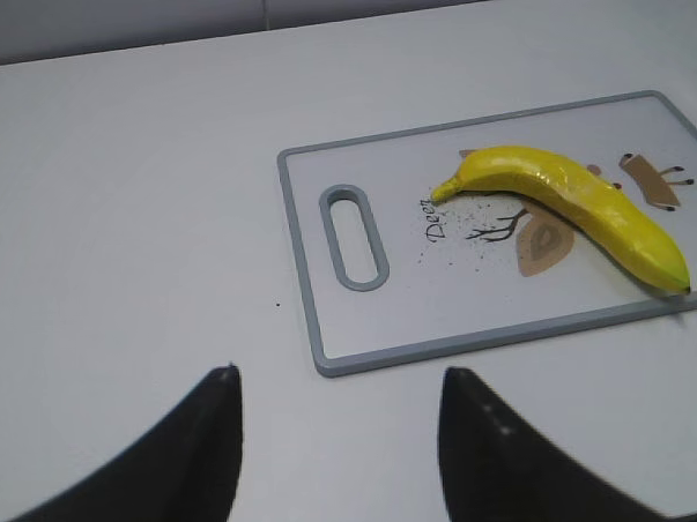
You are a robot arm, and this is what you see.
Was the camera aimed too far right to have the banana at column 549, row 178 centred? no
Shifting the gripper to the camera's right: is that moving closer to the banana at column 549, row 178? yes
